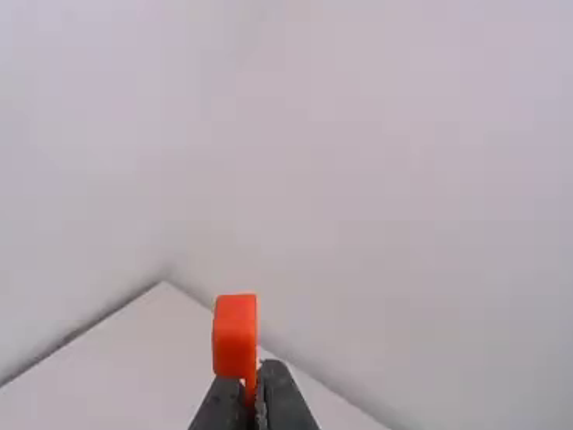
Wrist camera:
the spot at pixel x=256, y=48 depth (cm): 90.4
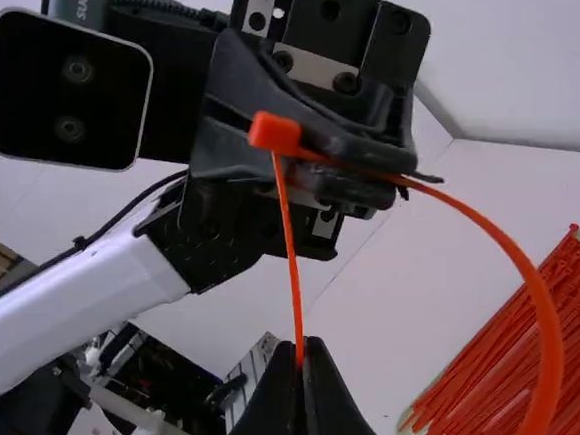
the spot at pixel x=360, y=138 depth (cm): 6.5
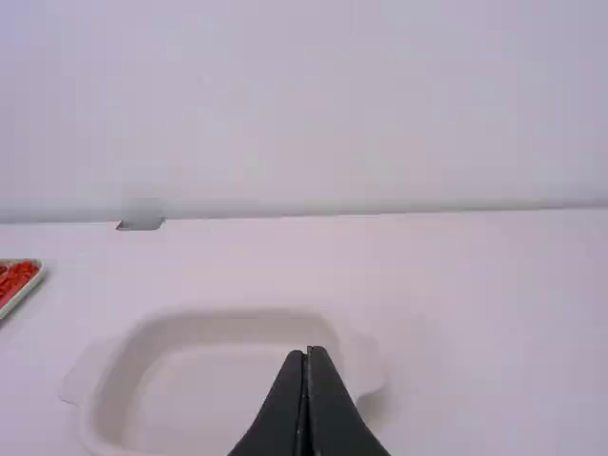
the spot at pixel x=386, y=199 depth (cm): 59.7
